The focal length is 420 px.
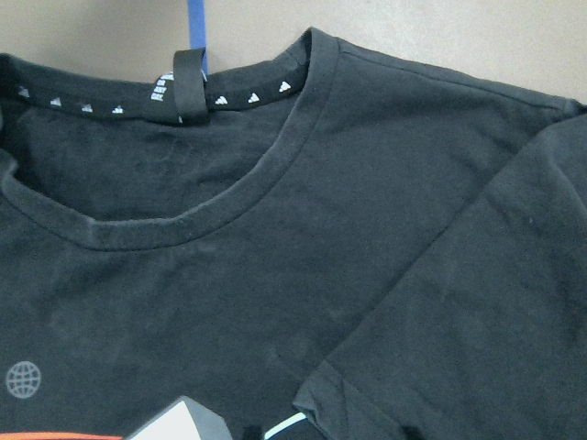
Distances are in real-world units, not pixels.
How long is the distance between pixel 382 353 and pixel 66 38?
0.259 m

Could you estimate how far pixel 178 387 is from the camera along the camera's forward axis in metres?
0.208

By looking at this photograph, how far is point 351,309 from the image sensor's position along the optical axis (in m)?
0.214

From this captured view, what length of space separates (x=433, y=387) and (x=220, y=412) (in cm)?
10.3

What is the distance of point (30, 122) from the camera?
0.244m

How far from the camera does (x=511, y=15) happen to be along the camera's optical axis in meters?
0.253

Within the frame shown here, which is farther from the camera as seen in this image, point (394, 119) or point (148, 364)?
point (394, 119)

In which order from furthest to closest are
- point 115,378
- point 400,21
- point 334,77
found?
1. point 400,21
2. point 334,77
3. point 115,378

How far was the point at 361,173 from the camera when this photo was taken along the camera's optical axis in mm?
231

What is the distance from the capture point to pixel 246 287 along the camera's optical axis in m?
0.218

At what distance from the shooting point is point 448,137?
23.5 cm

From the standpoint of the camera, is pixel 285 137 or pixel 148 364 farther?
pixel 285 137

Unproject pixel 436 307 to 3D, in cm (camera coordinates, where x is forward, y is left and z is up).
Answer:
(21.3, -7.1, -4.5)

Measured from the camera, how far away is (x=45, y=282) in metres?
0.221

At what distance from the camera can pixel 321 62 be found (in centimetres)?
23.1

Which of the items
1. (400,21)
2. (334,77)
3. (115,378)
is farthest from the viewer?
(400,21)

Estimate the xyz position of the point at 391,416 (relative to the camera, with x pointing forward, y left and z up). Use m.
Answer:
(0.201, -0.046, -0.094)

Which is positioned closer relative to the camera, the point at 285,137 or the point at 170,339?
the point at 170,339

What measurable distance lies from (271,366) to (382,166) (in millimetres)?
120

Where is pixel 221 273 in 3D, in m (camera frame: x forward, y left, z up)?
(0.220, 0.038, -0.029)

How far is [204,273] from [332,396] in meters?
0.088

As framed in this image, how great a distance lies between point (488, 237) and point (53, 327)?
0.229m

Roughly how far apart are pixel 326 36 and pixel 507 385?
0.204 meters
